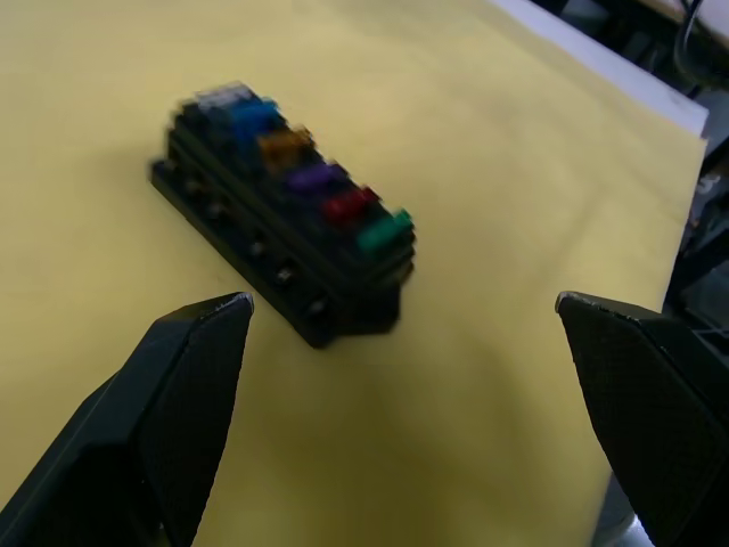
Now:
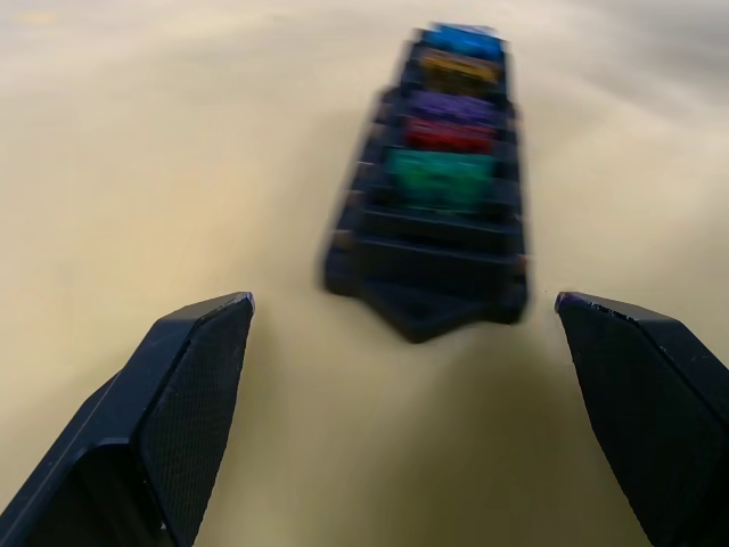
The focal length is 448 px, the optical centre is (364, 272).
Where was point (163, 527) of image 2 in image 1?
on the gripper
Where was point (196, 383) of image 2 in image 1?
on the gripper
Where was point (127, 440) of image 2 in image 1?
on the gripper
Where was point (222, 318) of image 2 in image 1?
on the gripper
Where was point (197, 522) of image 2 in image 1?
on the gripper
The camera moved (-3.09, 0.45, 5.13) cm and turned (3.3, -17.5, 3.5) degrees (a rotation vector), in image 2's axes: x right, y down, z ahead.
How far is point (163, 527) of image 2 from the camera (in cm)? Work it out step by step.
Same point in image 1: it moves with the camera, so can't triangulate
Depth ~ 6.1 cm
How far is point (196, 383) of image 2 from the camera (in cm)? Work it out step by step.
Same point in image 1: it moves with the camera, so can't triangulate
Depth ~ 6.8 cm
